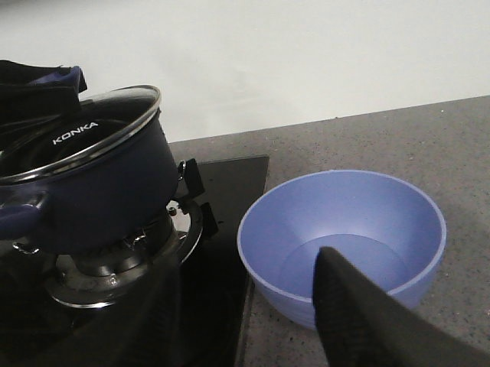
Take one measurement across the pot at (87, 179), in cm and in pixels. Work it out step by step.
True size ≈ 12.5 cm
Edge pixels: (68, 115), (98, 247)
Size in the image = √((98 − 68)² + (247 − 115)²) = 135 px
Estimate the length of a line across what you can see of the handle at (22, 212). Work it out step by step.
True size ≈ 3.0 cm
Edge pixels: (22, 198), (22, 236)
Size in the image = 236 − 198 = 38 px
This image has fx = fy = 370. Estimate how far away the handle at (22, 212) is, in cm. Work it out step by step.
Distance from the camera = focal length × true size ÷ size in the image = 370 × 3.0 ÷ 38 = 29.2 cm
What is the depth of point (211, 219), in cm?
43.8
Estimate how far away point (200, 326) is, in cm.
31.5
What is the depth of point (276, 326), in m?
0.304
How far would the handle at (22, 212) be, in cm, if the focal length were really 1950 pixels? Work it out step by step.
Distance from the camera = focal length × true size ÷ size in the image = 1950 × 3.0 ÷ 38 = 153.9 cm
